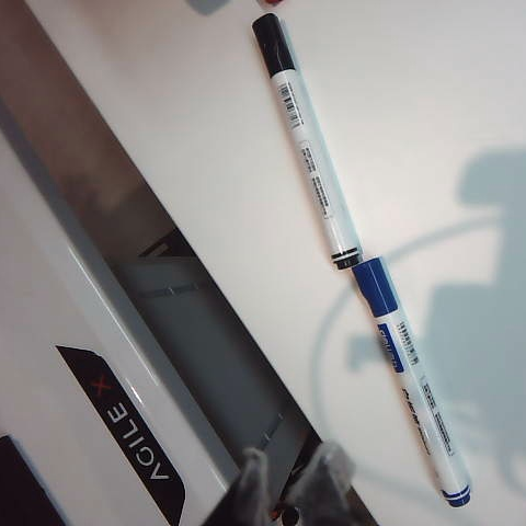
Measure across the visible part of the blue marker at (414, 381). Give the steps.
Actual size ≈ 14.6 cm
Edges: (366, 261), (463, 504)
Size in the image = √((463 − 366)² + (504 − 261)²) = 262 px
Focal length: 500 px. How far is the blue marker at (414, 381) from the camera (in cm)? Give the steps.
Distance = focal length × actual size / size in the image = 500 × 14.6 / 262 = 27.9 cm
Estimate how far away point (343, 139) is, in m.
0.279
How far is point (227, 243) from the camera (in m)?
0.303
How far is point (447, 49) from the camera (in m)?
0.260
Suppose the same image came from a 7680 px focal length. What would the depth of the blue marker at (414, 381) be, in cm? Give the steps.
Distance = focal length × actual size / size in the image = 7680 × 14.6 / 262 = 428.0 cm
